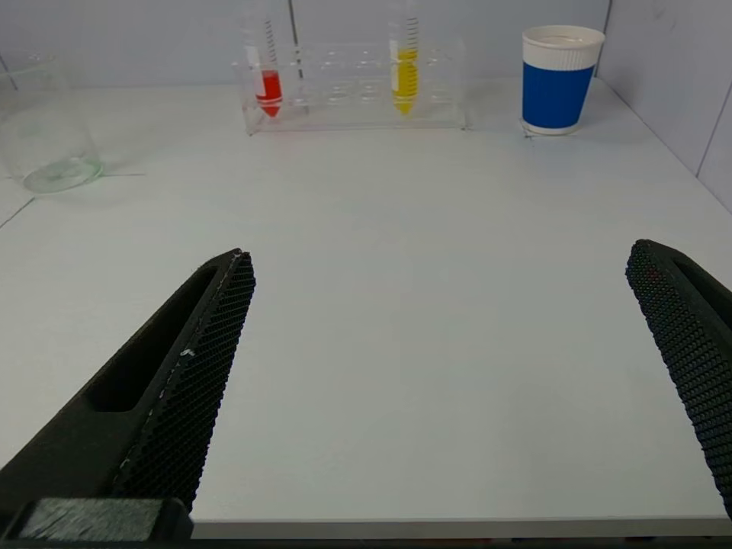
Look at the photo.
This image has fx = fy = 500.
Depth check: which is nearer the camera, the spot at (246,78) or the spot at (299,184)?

The spot at (299,184).

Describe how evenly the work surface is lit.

The work surface is lit fairly evenly with soft light and no harsh shadows.

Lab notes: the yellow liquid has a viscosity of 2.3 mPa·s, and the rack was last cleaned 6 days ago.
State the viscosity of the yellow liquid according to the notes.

The yellow liquid has a viscosity of 2.3 mPa·s.

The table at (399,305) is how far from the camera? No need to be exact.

Approx. 32 cm.

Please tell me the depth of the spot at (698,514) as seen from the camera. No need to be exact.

Approx. 20 cm.

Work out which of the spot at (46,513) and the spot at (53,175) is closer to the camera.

The spot at (46,513).

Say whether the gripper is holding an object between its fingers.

No, there is nothing between the gripper's fingers.

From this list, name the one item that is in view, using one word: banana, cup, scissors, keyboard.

Cup

